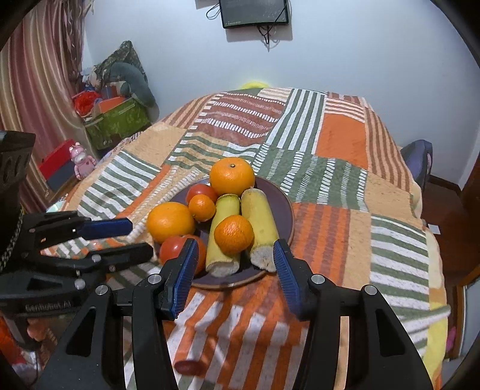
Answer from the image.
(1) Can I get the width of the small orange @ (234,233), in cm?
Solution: Roughly 3.6 cm.
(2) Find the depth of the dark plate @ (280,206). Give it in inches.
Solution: The depth is 9.6 in.
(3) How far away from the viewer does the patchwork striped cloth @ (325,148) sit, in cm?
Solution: It's about 32.6 cm away.
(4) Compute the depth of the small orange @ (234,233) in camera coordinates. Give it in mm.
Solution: It's about 160 mm away.
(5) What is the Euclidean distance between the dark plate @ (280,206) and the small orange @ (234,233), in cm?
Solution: Around 10.6 cm, point to point.
